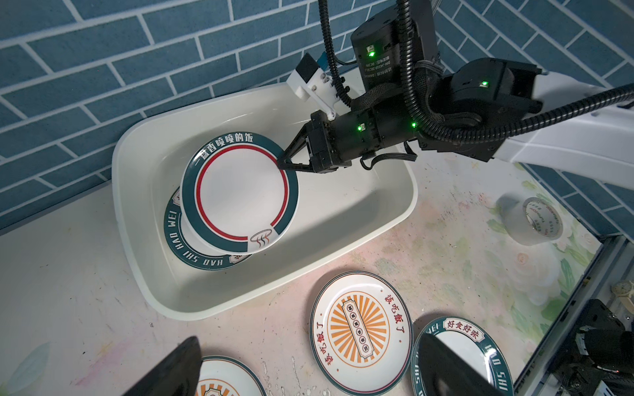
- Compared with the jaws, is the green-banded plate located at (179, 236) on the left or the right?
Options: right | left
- left
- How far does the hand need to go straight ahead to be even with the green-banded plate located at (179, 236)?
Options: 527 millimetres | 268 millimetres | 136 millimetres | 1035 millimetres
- 268 millimetres
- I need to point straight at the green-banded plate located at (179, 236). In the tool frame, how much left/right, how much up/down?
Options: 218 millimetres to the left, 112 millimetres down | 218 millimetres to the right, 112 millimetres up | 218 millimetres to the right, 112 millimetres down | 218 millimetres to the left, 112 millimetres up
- 218 millimetres to the left, 112 millimetres down
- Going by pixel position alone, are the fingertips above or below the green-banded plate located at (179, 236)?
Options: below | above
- below
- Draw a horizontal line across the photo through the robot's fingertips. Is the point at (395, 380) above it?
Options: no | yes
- no
